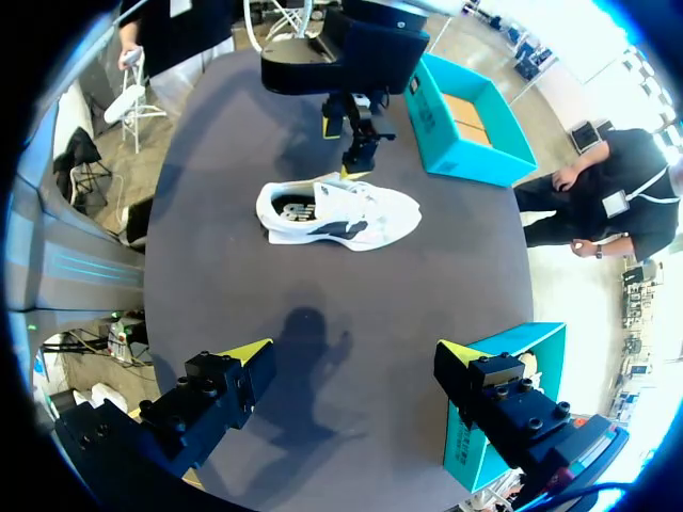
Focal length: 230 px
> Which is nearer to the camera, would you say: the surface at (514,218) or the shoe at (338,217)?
shoe at (338,217)
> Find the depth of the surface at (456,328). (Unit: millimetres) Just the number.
439
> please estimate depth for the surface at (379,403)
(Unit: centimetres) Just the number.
38.1
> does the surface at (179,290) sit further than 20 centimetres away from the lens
Yes
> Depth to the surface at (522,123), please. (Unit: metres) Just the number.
1.226
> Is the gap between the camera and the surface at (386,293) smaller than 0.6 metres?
Yes
